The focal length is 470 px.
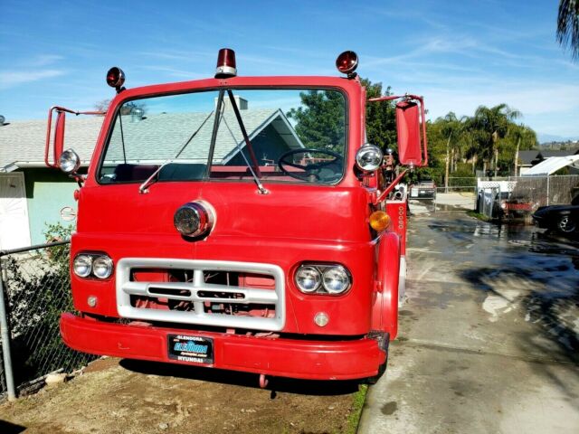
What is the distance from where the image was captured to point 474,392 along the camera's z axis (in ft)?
13.3

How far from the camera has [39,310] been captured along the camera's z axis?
455cm

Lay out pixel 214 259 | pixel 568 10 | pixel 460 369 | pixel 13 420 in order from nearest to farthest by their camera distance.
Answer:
pixel 214 259 → pixel 13 420 → pixel 460 369 → pixel 568 10

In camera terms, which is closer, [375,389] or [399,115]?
[399,115]

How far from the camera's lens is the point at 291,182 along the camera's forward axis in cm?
331

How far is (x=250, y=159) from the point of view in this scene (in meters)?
3.64

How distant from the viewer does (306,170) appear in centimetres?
354

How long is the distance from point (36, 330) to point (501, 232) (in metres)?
13.7

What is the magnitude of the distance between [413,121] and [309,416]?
238cm

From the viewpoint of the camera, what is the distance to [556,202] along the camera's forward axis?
1930 centimetres

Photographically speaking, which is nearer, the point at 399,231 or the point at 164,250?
the point at 164,250

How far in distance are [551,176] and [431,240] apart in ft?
29.0

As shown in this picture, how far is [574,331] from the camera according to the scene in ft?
18.2

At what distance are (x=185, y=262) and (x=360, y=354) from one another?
4.17ft

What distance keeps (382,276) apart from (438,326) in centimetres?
268

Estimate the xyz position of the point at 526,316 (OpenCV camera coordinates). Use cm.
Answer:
(309, 129, 616)

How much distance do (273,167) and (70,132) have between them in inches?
476

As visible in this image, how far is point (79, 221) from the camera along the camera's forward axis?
360cm

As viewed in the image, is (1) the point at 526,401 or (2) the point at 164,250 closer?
(2) the point at 164,250

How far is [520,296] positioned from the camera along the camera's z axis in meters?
7.14

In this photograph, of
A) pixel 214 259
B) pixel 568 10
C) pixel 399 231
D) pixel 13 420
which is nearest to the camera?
pixel 214 259

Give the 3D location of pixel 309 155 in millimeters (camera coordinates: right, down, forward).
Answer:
(156, -468, 3635)

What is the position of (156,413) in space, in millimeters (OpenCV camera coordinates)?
(-1058, 1570, 3781)
